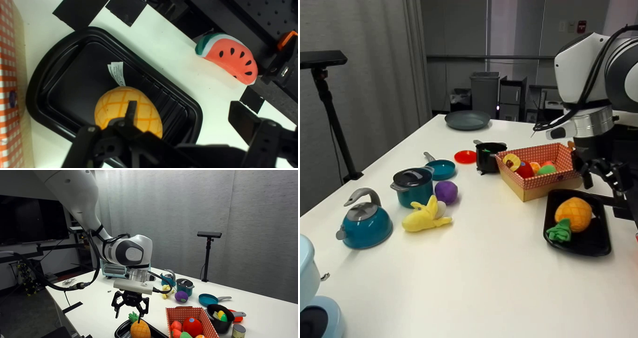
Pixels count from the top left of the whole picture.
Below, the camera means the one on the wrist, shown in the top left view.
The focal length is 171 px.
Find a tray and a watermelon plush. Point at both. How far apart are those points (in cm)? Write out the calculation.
Tray: pixel (76, 76), depth ≈ 26.1 cm
Watermelon plush: pixel (229, 58), depth ≈ 26.7 cm
Offset across the image ≈ 23.8 cm
Depth offset = 26.7 - 26.1 = 0.6 cm
Distance = sqrt(offset across the image^2 + depth offset^2) = sqrt(23.8^2 + 0.6^2) = 23.8 cm
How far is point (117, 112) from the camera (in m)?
0.202
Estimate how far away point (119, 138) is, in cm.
11.0
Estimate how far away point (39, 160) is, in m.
0.256
